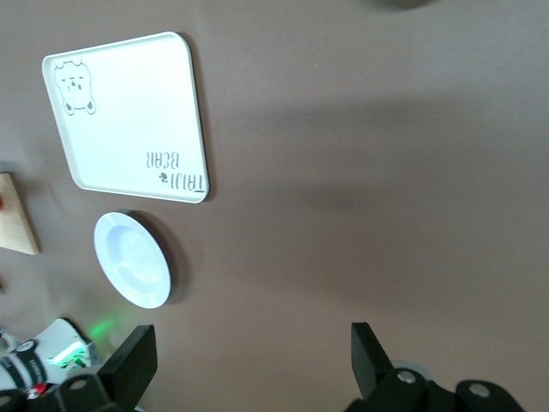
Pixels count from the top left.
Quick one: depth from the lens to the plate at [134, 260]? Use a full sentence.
In this image, the depth of the plate at [134, 260] is roughly 718 millimeters.
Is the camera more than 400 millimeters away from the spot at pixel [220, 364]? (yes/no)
Yes
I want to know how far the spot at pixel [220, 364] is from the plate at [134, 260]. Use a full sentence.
The Euclidean distance from the spot at pixel [220, 364] to the plate at [134, 260] measures 291 millimeters.
